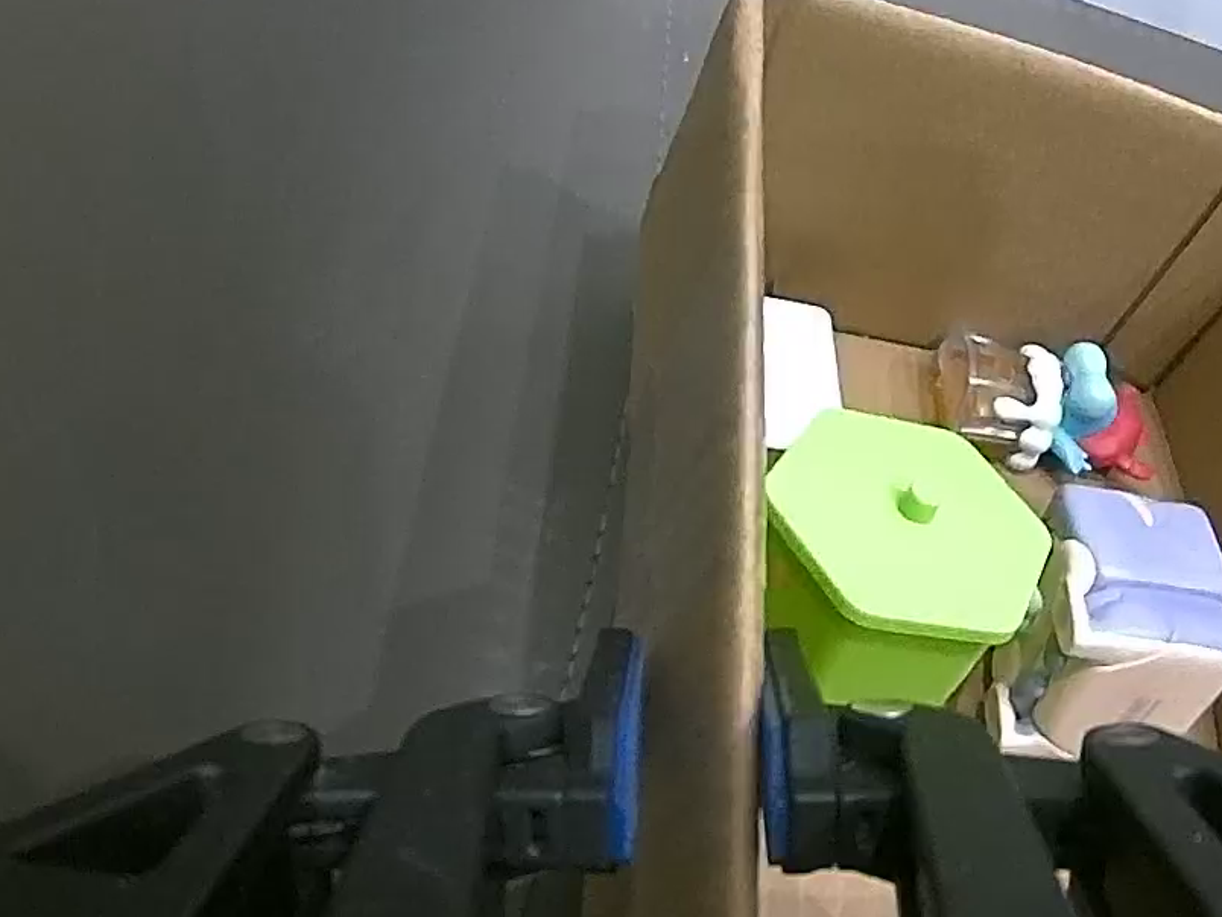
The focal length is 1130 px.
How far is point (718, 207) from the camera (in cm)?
17.2
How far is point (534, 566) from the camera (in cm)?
23.3
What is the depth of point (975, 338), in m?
0.281
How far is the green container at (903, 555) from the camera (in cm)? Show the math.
Physical span ≈ 5.0 cm
Edge pixels: (783, 454), (980, 655)
Span in pixels = √((980 − 783)² + (655 − 454)²) = 281 px
Distance from the camera = focal length × physical span / span in pixels = 1130 × 5.0 / 281 = 20.1 cm
